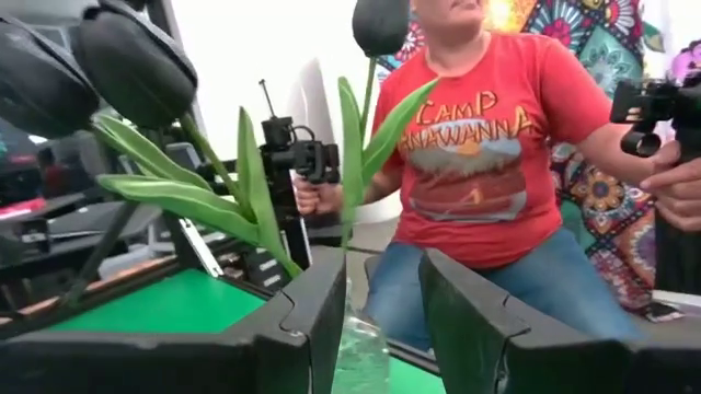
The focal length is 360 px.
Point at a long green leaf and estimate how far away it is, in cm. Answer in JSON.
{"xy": [193, 203], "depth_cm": 16.8}
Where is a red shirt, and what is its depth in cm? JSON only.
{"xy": [480, 213], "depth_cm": 73.7}
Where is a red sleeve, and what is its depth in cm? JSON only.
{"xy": [561, 77], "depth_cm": 63.9}
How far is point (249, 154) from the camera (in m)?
0.196
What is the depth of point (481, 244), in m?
0.748
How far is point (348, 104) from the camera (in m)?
0.236
